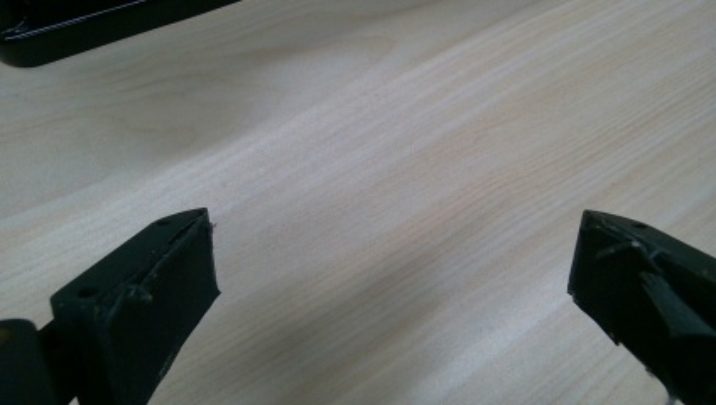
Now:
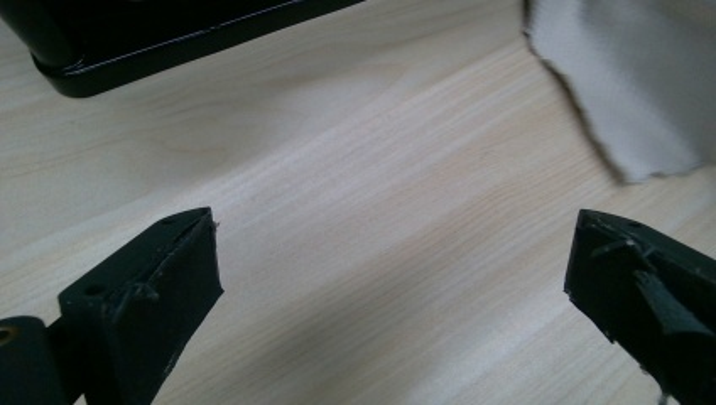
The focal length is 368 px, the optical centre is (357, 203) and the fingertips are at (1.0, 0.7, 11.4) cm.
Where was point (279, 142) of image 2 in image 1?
[254, 122]
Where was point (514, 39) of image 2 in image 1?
[513, 12]
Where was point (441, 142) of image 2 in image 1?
[432, 124]
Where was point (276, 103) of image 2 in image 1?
[251, 78]
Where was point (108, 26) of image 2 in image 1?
out of view
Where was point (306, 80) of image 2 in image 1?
[285, 52]
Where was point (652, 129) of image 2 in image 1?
[657, 113]
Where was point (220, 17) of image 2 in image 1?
out of view
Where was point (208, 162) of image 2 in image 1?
[174, 144]
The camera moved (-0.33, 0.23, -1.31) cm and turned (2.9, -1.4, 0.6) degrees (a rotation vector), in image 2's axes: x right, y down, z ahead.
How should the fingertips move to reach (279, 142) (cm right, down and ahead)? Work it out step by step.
In image 1: (254, 122)
Lens distortion: small
Corrected for the turn = (254, 122) rotated by (-2.9, 1.4, -0.6) degrees = (264, 143)
Disparity in x = 264 − 279 = -15 px
Pixels from centre = 264 − 357 = -93 px
Depth = (focal length × move right − pixels from centre × move ahead) ÷ disparity = (368 × (-0.33) − (-93) × (-1.31)) ÷ (-15) = (-121.44 − 121.83) ÷ (-15) = -243.27 ÷ (-15) = 16.2 cm
Right of the camera = (x − centre x) × depth ÷ focal length = (279 − 357) × 16.2 ÷ 368 = -3.4 cm
Down from the camera = (y − centre y) × depth ÷ focal length = (142 − 203) × 16.2 ÷ 368 = -2.7 cm
Offset = (right, down, depth) − fingertips = (-3.4, -2.7, 16.2) − (1.0, 0.7, 11.4) = (-4.4, -3.4, 4.8) cm
Between the fingers? no
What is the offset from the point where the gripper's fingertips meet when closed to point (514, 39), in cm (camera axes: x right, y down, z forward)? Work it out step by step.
In image 1: (513, 12)
Lens distortion: small
Corrected for the turn = (513, 12) rotated by (-2.9, 1.4, -0.6) degrees = (518, 32)
Disparity in y = 32 − 39 = -7 px, too small to triangulate
Depth by eye ≈ 20.1 cm
Right of the camera = (x − centre x) × depth ÷ focal length = (514 − 357) × 20.1 ÷ 368 = 8.6 cm
Down from the camera = (y − centre y) × depth ÷ focal length = (39 − 203) × 20.1 ÷ 368 = -9.0 cm
Offset = (right, down, depth) − fingertips = (8.6, -9.0, 20.1) − (1.0, 0.7, 11.4) = (7.6, -9.7, 8.7) cm
Between the fingers? no
